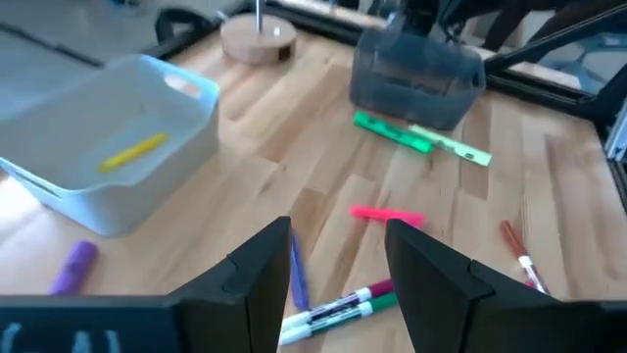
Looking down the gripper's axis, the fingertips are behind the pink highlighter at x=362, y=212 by twenty-three centimetres.
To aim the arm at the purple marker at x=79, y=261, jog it twenty-two centimetres left and eleven centimetres down.
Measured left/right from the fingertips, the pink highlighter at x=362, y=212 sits four centimetres right.
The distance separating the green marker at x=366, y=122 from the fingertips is thirty-eight centimetres.
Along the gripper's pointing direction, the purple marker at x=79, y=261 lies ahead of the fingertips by fourteen centimetres.
